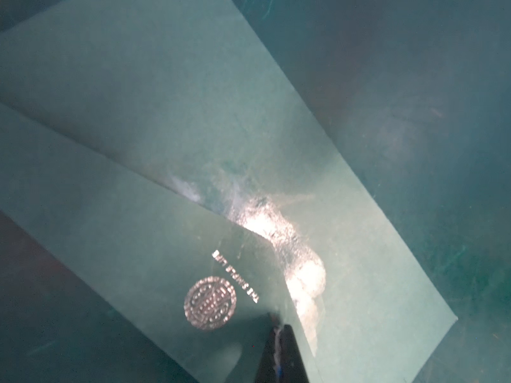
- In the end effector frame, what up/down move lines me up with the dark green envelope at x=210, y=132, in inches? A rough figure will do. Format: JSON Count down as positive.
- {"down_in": -3}
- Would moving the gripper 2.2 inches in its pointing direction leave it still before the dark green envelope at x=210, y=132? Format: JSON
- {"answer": false}
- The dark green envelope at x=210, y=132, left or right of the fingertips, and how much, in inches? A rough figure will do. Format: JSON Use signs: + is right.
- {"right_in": -1}
